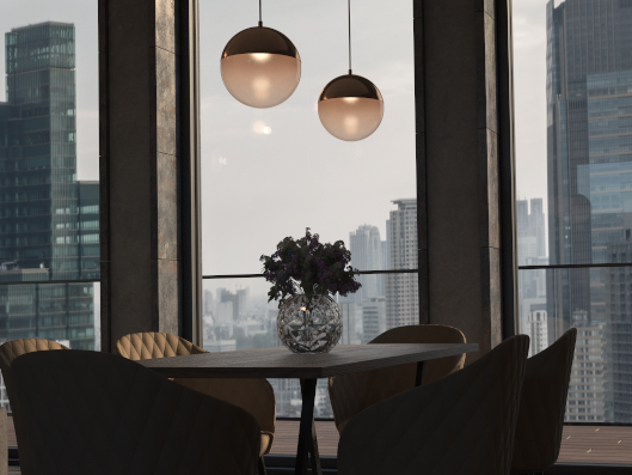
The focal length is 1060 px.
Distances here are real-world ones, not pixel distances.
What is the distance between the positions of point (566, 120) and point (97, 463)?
3.66m

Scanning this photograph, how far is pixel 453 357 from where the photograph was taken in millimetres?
4364

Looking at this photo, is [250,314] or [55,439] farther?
[250,314]

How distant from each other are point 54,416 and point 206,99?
4025 mm

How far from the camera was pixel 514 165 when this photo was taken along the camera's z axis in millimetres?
5510

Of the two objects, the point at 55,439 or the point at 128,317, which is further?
the point at 128,317

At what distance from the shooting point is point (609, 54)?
5.33 m

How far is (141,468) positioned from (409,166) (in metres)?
3.59

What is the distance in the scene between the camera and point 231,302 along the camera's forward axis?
6.15 metres

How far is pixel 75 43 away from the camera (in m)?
6.69

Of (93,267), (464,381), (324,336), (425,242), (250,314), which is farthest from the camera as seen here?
(93,267)

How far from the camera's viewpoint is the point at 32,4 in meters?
6.83

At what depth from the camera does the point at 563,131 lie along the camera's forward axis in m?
5.41

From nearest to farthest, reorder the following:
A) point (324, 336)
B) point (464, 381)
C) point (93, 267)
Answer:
point (464, 381), point (324, 336), point (93, 267)

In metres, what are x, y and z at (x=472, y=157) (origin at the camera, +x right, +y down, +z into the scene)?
(0.80, -0.41, 5.33)

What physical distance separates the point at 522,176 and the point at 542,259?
45cm

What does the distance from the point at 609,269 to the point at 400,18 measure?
1.80 meters

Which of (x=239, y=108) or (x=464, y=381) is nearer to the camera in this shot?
(x=464, y=381)

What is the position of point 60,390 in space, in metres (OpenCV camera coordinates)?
(-0.57, 0.34, 2.43)

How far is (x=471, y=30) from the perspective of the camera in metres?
5.37

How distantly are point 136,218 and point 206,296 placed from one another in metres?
0.59

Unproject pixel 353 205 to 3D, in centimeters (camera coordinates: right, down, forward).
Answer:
(21, -18, 588)

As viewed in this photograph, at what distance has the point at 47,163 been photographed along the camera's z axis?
6729 mm
